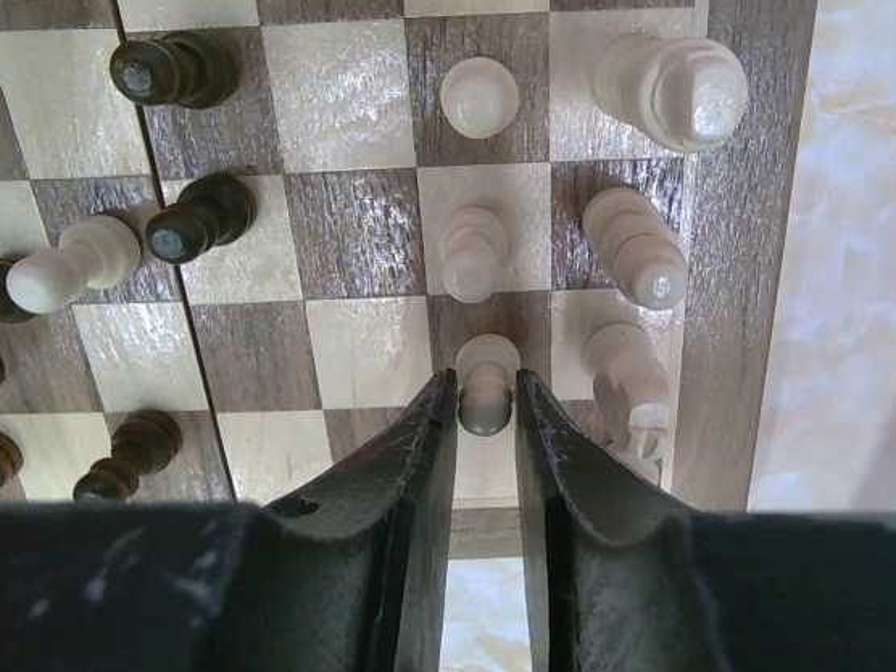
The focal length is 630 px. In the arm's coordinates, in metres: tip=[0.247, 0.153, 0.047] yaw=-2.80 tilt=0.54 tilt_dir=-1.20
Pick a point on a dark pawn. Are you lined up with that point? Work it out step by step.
Dark pawn: at (215, 211)
Spot straight below the gripper: (486, 384)
Gap right in the image: about -0.056 m
Gap up in the image: about 0.042 m
Image right, in the arm's axes = (cos(yaw), sin(yaw)) = (cos(-2.80), sin(-2.80)) = (-0.942, -0.335)
Image up, in the arm's axes = (-sin(yaw), cos(yaw)) = (0.335, -0.942)
Move = gap right * image right + gap up * image up = -0.056 * (-0.942, -0.335) + 0.042 * (0.335, -0.942) = (0.067, -0.021) m
New position = tip + move = (0.247, 0.153) + (0.067, -0.021) = (0.314, 0.132) m
Length of the move = sqrt(0.067^2 + (-0.021)^2) = 0.070 m
Lined up (within 0.02 m)? 0.070 >= 0.02, so no
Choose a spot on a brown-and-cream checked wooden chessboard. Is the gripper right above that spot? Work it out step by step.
Brown-and-cream checked wooden chessboard: at (286, 345)
Spot straight below the gripper: (486, 384)
Gap right in the image: about -0.051 m
Gap up in the image: about 0.005 m
Image right, in the arm's axes = (cos(yaw), sin(yaw)) = (cos(-2.80), sin(-2.80)) = (-0.942, -0.335)
Image up, in the arm's axes = (-sin(yaw), cos(yaw)) = (0.335, -0.942)
Move = gap right * image right + gap up * image up = -0.051 * (-0.942, -0.335) + 0.005 * (0.335, -0.942) = (0.050, 0.012) m
New position = tip + move = (0.247, 0.153) + (0.050, 0.012) = (0.297, 0.165) m
Length of the move = sqrt(0.050^2 + 0.012^2) = 0.051 m
Lined up (within 0.02 m)? 0.051 >= 0.02, so no
